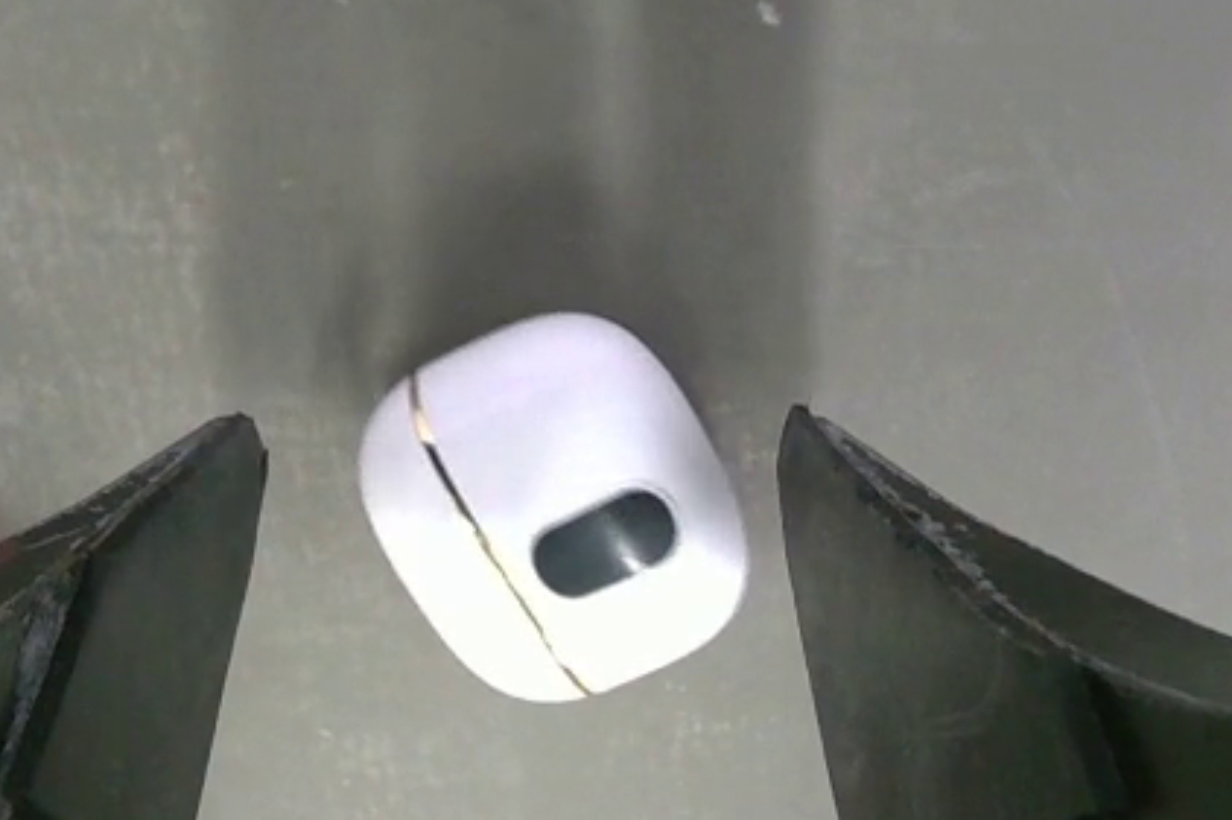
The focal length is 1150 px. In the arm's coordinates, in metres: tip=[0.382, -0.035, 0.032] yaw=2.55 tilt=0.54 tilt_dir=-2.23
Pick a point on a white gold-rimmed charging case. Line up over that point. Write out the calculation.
White gold-rimmed charging case: pixel (544, 488)
Where the gripper would land: (519, 441)
Gap right in the picture: about 0.003 m
Gap up in the picture: about -0.003 m
Picture right, in the arm's axes = (cos(yaw), sin(yaw)) = (cos(2.55), sin(2.55)) = (-0.830, 0.558)
Picture up, in the arm's axes = (-sin(yaw), cos(yaw)) = (-0.558, -0.830)
Move = gap right * picture right + gap up * picture up = 0.003 * (-0.830, 0.558) + (-0.003) * (-0.558, -0.830) = (-0.001, 0.004) m
New position = tip + move = (0.382, -0.035) + (-0.001, 0.004) = (0.381, -0.031) m
Length of the move = sqrt((-0.001)^2 + 0.004^2) = 0.004 m
Lined up to begin with (within 0.02 m)? 0.004 < 0.02, so yes
